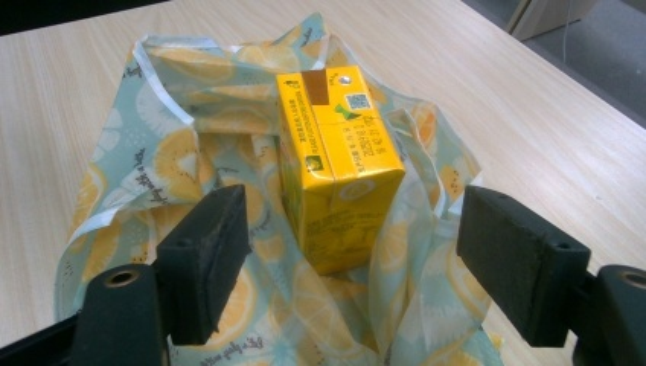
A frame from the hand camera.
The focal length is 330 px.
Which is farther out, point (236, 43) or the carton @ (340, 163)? Point (236, 43)
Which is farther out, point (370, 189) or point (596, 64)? Point (596, 64)
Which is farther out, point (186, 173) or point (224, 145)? Point (224, 145)
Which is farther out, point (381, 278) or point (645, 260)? Point (645, 260)
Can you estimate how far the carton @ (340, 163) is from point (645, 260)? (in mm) 261 mm
